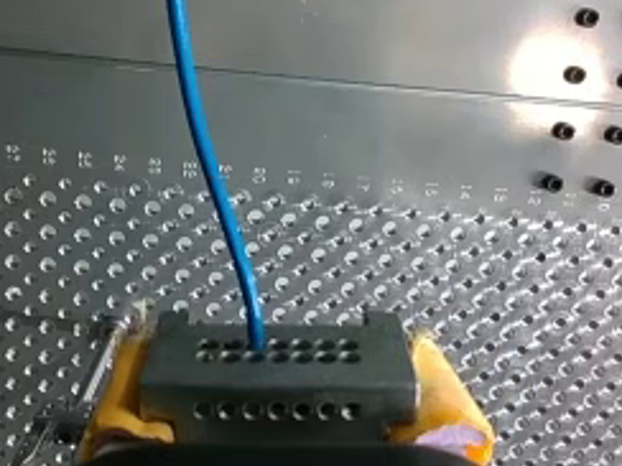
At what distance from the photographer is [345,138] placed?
43.7 centimetres

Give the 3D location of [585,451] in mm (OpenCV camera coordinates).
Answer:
(176, 142, 504)

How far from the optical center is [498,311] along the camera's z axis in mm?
472

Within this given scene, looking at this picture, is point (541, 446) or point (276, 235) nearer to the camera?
point (276, 235)

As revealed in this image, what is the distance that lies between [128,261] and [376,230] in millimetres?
147

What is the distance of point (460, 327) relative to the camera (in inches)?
18.64

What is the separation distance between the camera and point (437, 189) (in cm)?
44.8

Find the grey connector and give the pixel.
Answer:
(276, 373)

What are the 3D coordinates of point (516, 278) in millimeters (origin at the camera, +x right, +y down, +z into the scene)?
(122, 28, 467)

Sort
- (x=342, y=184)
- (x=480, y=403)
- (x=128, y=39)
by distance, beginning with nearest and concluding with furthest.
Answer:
1. (x=128, y=39)
2. (x=342, y=184)
3. (x=480, y=403)

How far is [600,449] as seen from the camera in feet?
1.654

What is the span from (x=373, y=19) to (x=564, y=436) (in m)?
0.290

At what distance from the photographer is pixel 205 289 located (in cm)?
45.7

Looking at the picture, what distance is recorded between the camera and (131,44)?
1.359 ft

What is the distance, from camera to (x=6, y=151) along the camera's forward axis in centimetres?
42.6

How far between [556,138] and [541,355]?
0.441 feet

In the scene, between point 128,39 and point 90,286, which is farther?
point 90,286

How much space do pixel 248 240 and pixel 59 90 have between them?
0.135 metres
